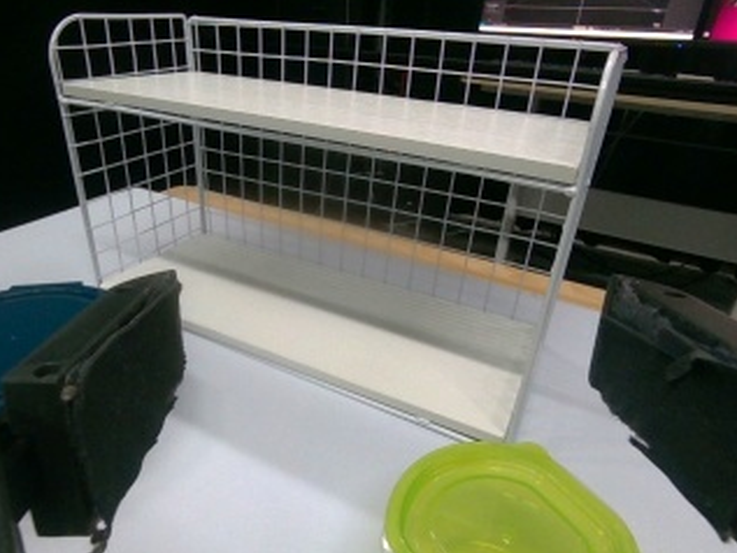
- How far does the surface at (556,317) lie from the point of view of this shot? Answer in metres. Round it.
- 0.51 m
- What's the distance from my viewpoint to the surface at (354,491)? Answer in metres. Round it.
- 0.31 m
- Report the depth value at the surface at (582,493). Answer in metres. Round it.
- 0.25 m
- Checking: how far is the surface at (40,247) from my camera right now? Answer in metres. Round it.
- 0.56 m
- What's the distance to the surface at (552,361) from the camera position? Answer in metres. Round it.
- 0.44 m
